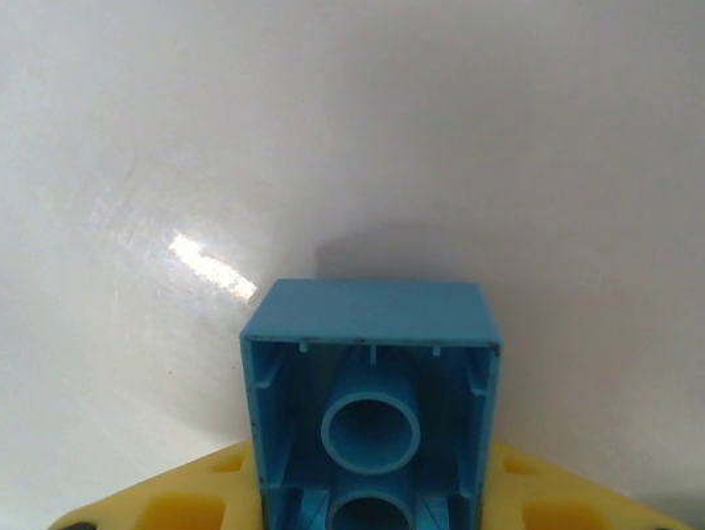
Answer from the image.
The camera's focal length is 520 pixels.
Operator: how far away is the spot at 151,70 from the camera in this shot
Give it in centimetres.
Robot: 8.1 centimetres
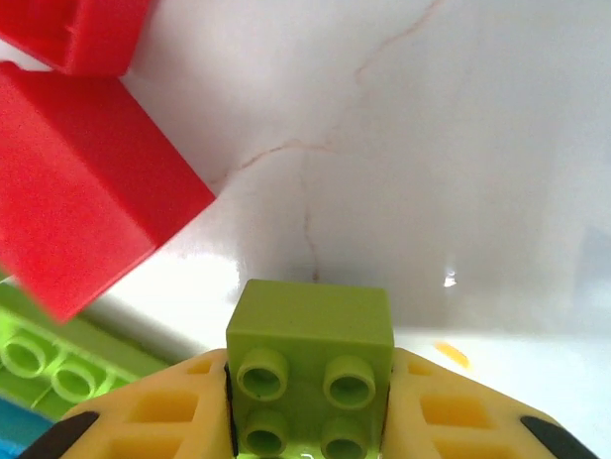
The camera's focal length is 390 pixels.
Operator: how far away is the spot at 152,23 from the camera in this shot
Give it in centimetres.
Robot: 8.5 centimetres
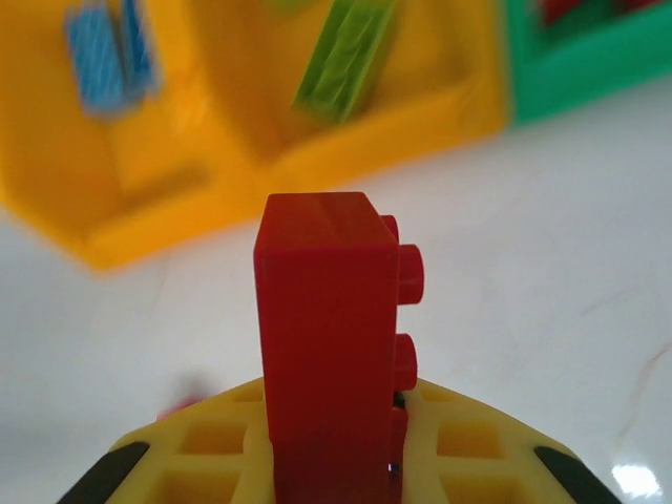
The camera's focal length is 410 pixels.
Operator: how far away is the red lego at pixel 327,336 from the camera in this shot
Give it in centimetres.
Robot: 5.7 centimetres
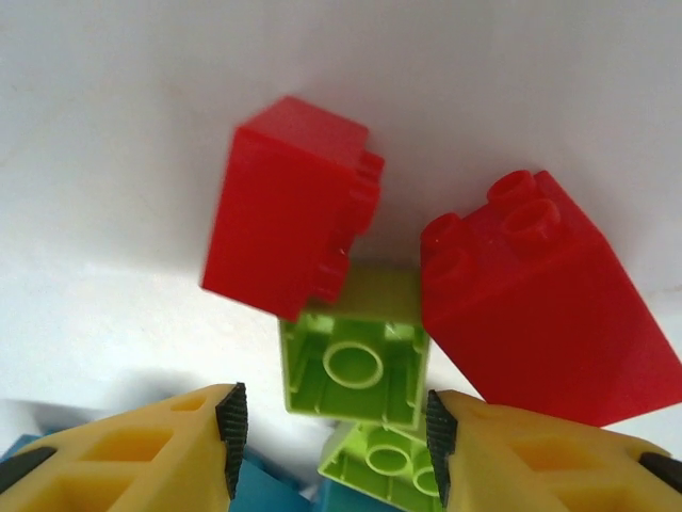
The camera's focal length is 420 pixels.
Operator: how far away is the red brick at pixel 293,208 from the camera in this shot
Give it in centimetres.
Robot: 6.6 centimetres
